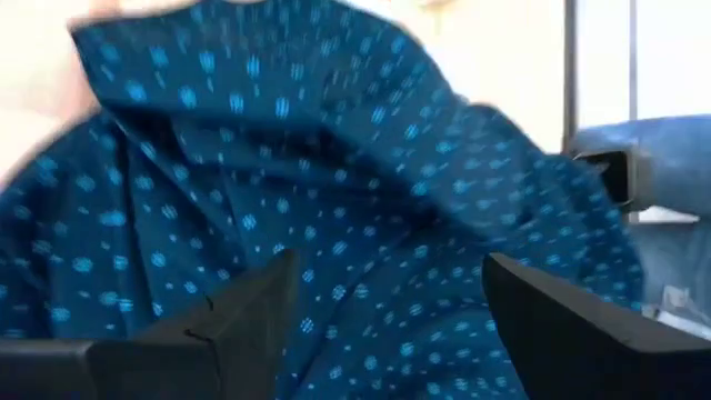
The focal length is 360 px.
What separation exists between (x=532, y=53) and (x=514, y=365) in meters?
0.28

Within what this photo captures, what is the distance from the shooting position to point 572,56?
318 millimetres

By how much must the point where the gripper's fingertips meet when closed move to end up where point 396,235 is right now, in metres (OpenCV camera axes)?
(0.006, -0.006, 0.044)

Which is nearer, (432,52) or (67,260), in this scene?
(67,260)

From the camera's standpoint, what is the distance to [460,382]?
0.15 m

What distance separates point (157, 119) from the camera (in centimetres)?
12.7

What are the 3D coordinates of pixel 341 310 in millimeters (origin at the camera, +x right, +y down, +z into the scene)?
(-7, 42, 141)

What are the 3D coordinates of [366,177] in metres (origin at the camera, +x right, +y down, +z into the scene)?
(0.003, -0.011, 0.146)

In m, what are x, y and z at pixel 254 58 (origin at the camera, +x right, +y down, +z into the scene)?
(-0.038, -0.053, 0.130)

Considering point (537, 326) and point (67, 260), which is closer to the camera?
point (537, 326)

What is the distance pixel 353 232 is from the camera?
0.485 ft

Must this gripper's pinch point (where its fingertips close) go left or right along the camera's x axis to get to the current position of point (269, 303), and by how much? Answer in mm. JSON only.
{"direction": "left", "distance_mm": 31}

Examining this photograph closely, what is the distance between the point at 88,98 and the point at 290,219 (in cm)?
11.4

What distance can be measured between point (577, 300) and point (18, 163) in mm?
208

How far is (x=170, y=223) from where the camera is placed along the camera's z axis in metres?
0.13

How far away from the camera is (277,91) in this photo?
129 mm

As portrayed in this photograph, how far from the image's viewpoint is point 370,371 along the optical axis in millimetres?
139

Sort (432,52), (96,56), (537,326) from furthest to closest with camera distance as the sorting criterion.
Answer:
1. (432,52)
2. (96,56)
3. (537,326)

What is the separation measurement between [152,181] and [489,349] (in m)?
0.16

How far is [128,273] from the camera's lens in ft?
0.41

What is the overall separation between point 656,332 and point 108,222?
6.10 inches

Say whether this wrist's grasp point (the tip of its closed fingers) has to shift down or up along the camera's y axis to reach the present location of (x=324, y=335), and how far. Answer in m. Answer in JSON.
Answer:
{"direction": "down", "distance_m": 0.032}

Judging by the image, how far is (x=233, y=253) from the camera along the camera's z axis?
0.442ft

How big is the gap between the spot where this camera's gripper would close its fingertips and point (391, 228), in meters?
0.04

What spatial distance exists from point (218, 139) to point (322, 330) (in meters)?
0.08

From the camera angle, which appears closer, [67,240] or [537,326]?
[537,326]

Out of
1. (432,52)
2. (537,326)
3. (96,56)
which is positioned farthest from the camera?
(432,52)
